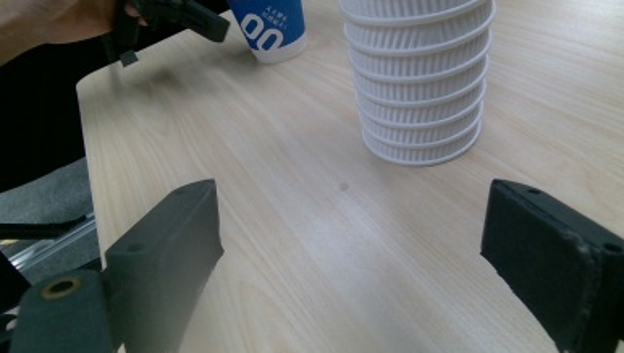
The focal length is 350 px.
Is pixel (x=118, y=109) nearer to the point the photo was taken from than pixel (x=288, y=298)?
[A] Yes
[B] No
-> B
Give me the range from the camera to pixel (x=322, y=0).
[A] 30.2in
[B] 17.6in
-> B
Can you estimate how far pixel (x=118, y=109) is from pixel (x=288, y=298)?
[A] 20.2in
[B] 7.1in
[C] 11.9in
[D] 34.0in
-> C
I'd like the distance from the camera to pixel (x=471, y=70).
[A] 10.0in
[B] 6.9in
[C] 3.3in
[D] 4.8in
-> B
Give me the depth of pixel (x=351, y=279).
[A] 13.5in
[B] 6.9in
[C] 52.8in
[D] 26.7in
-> B
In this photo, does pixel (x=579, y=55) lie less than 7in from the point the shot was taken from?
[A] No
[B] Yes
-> A
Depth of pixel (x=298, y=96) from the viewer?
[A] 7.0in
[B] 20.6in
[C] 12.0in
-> C
